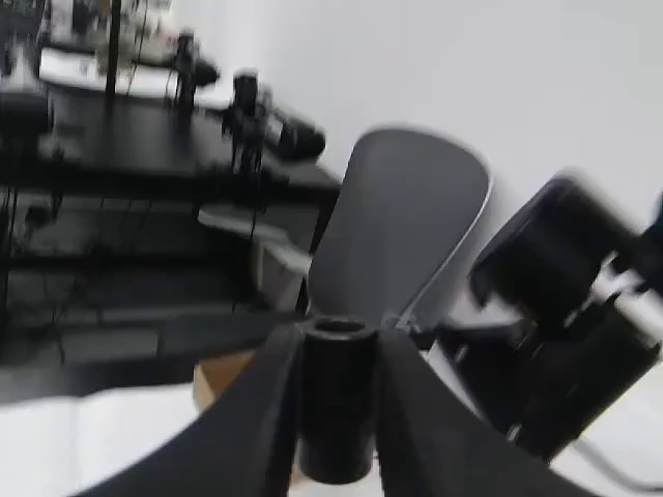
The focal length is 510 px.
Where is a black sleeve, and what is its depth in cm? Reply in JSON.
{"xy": [334, 404], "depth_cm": 10.5}
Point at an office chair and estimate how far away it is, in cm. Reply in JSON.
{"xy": [399, 224], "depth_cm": 115.4}
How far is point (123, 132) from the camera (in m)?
1.59
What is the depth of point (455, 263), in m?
1.16
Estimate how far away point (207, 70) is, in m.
1.96
